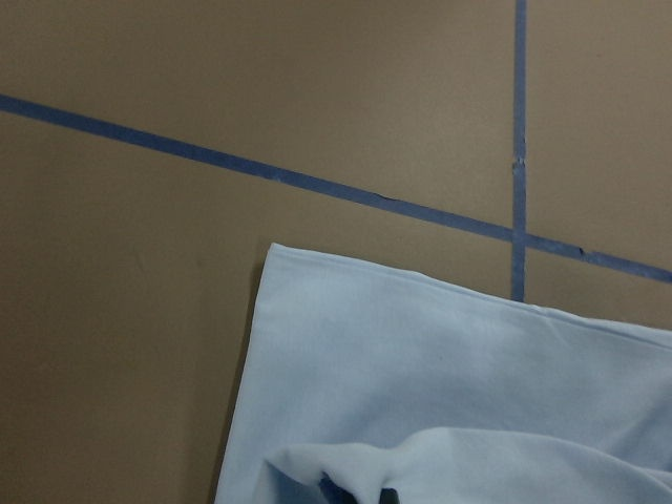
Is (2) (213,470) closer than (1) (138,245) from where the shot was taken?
Yes

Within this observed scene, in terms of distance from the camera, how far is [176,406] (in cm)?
25.1

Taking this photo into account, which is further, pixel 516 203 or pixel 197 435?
pixel 516 203

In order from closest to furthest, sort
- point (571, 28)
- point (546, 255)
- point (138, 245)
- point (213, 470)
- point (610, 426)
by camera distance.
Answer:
point (213, 470), point (138, 245), point (610, 426), point (546, 255), point (571, 28)

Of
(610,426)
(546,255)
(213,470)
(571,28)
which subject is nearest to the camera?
(213,470)

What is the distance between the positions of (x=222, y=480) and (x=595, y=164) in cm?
33.7

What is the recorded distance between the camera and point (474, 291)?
309 mm

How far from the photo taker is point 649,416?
0.309 m

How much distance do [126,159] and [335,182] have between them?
0.413 feet

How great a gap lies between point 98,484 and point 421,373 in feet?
0.578

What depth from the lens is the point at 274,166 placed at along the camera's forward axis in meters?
0.307

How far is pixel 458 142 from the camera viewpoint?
1.138ft

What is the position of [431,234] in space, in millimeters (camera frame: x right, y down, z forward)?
(61, -13, 317)

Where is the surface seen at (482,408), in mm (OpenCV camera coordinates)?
(86, 91, 287)

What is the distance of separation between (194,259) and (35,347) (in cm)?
8.9

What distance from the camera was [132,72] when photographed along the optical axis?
1.007 ft

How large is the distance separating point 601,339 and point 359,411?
0.171 meters

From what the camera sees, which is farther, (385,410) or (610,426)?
(610,426)

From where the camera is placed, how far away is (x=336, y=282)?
287 mm

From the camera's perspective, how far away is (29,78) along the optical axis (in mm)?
291

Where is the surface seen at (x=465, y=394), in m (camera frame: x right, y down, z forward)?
(0.076, 0.082, 0.287)

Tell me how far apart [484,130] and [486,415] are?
19.8 centimetres

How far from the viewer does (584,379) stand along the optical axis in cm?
30.8
